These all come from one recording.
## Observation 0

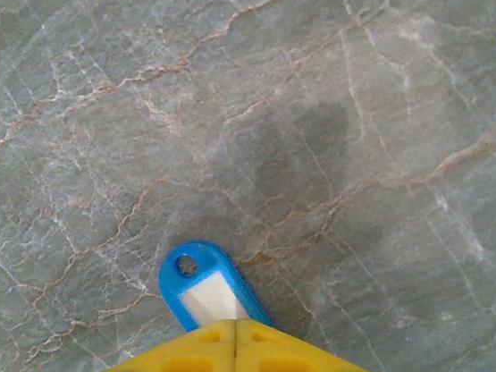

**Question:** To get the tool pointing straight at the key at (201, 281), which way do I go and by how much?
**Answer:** Move 1.0 cm left and 1.3 cm up.

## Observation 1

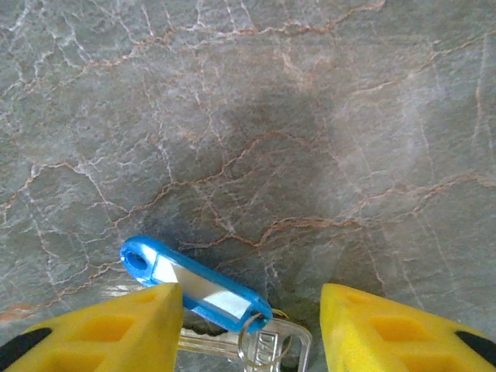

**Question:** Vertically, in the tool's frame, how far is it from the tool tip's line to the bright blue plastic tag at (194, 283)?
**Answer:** The bright blue plastic tag at (194, 283) is 0.7 cm up.

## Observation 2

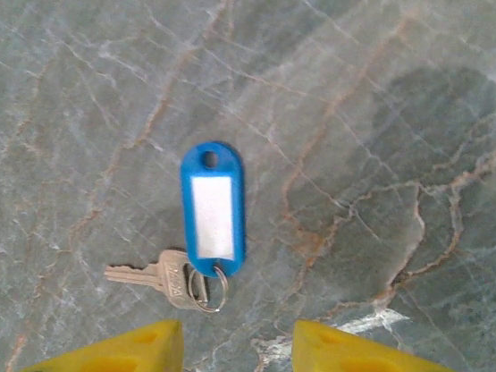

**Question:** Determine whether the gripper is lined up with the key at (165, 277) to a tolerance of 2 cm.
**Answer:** nope

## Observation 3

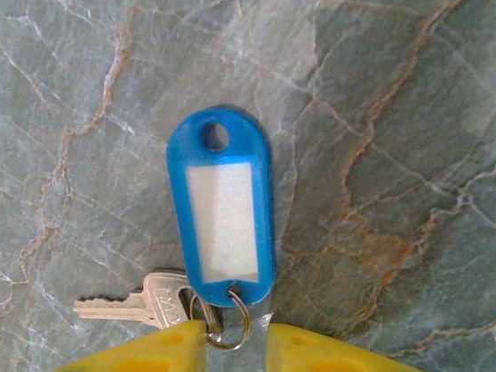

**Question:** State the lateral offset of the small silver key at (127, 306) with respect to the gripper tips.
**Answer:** Probably 3.4 cm left.

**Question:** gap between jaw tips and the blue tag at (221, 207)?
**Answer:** About 3.8 cm from the blue tag at (221, 207).

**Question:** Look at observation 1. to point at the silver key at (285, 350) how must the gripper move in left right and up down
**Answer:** 1.1 cm right and 1.9 cm down.

